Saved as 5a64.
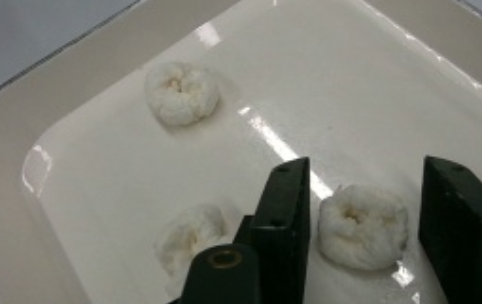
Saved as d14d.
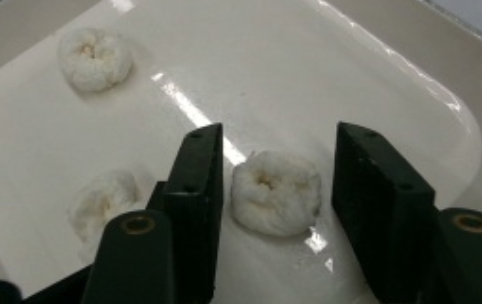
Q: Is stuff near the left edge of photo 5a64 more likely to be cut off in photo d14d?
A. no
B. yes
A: B. yes
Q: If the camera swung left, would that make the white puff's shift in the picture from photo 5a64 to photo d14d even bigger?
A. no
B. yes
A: A. no
